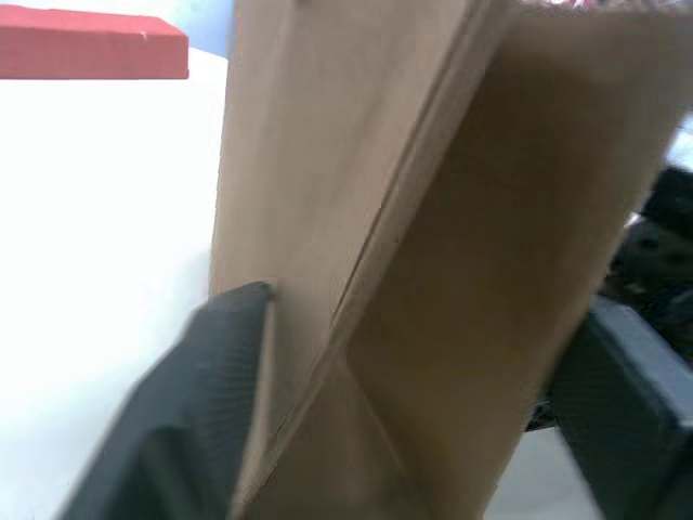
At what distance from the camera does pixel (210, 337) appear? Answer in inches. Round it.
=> approximately 3 inches
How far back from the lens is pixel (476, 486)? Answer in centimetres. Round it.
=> approximately 9 centimetres
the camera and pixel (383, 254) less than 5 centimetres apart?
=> no
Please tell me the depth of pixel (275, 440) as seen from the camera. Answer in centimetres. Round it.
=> approximately 9 centimetres
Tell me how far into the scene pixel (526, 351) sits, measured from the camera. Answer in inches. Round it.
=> approximately 3 inches
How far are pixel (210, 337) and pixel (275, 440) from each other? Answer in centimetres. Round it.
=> approximately 3 centimetres
